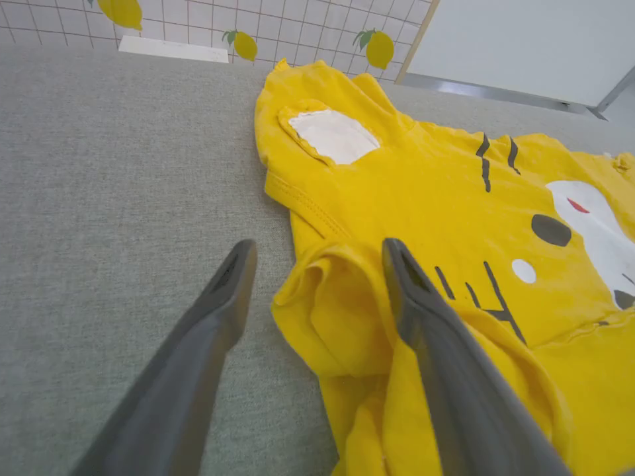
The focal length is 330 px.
Question: Find out if the bunched sleeve at (341, 311) is farther than 70 millimetres from the camera
Options: Yes | No
Answer: Yes

Question: Depth of the white panel at (546, 46) from the viewer?
Options: 2198 millimetres | 4314 millimetres | 571 millimetres | 1120 millimetres
Answer: 1120 millimetres

Question: the depth at the spot at (97, 24)?
Options: 1210 millimetres | 314 millimetres | 616 millimetres | 2375 millimetres
Answer: 616 millimetres

Question: What is the distance between the camera and the spot at (514, 307)?
Options: 386 millimetres | 186 millimetres
Answer: 186 millimetres

Question: Guess how far the spot at (86, 223) is from the lens.
Options: 48 millimetres | 27 millimetres | 85 millimetres | 151 millimetres
Answer: 151 millimetres

